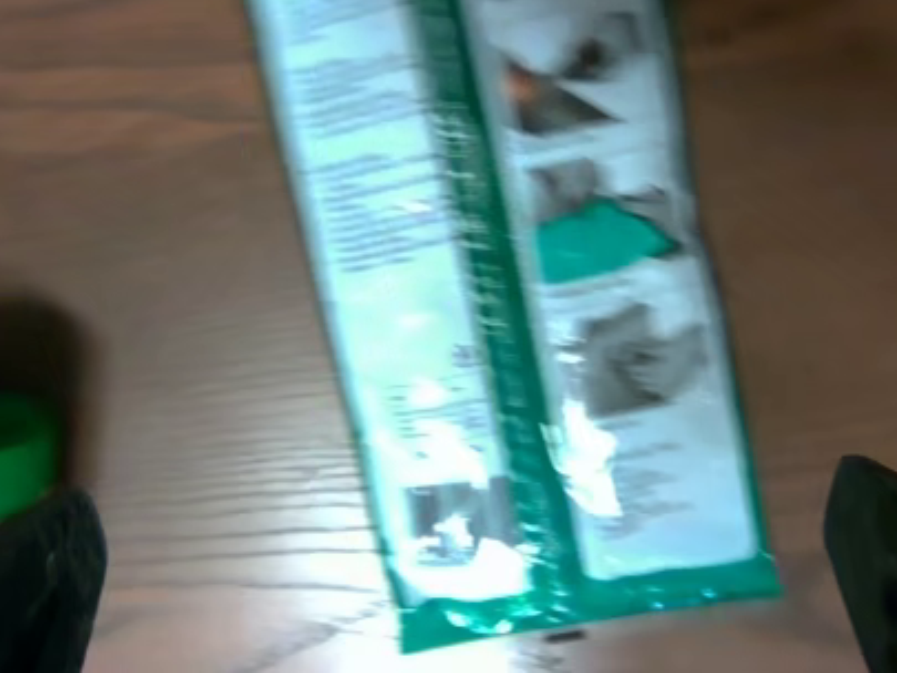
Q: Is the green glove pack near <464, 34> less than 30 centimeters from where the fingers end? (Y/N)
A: Y
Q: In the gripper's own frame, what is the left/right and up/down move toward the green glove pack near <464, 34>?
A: 0.5 centimeters to the right / 4.4 centimeters up
